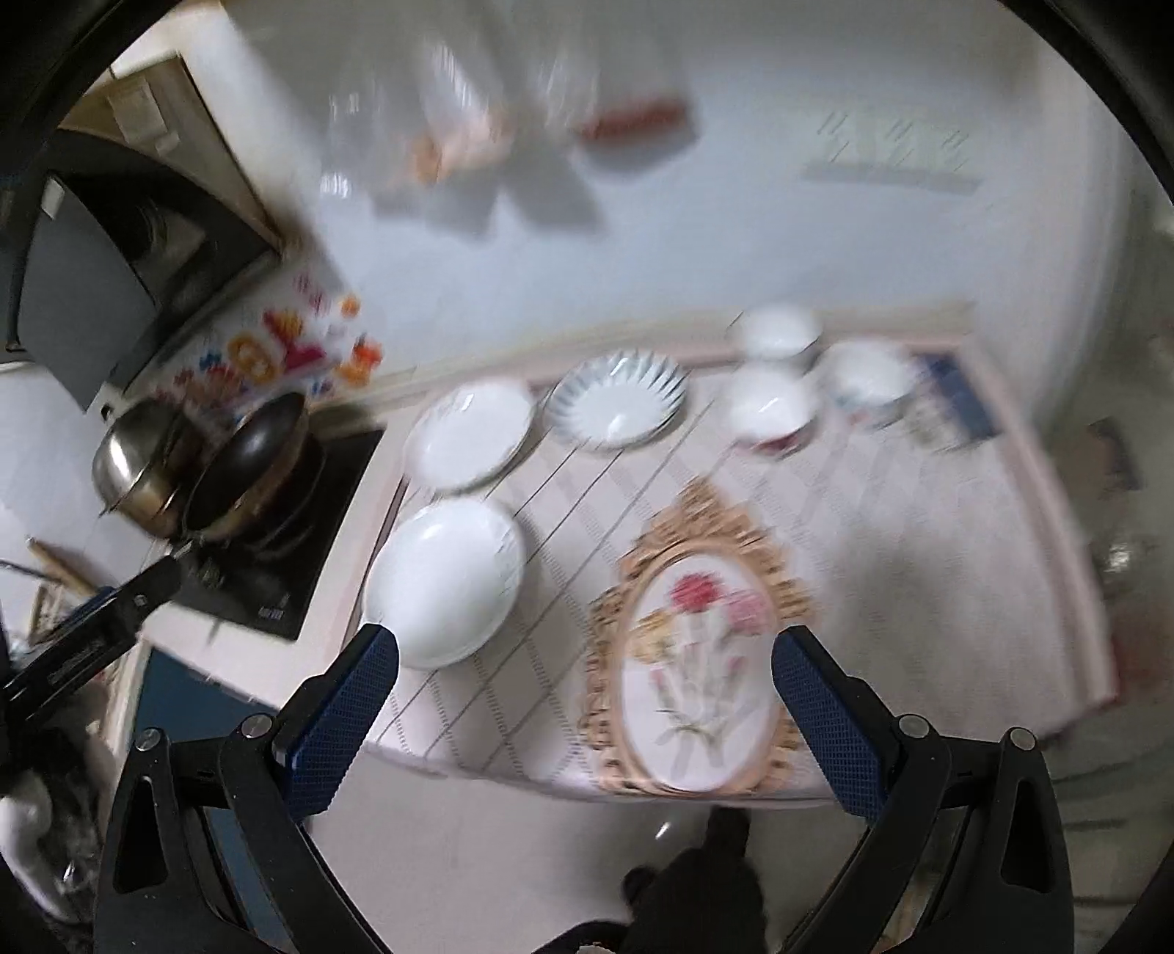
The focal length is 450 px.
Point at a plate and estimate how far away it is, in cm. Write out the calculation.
Position in the image: (613, 402)
Edges: (548, 420), (685, 381)
Size in the image = √((685 - 548)² + (420 - 381)²) = 142 px
True size ≈ 19.1 cm
Depth = focal length · true size / size in the image = 450 · 19.1 / 142 = 60.5 cm
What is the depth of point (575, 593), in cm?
45.8
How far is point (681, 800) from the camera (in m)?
0.32
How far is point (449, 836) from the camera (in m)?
0.98
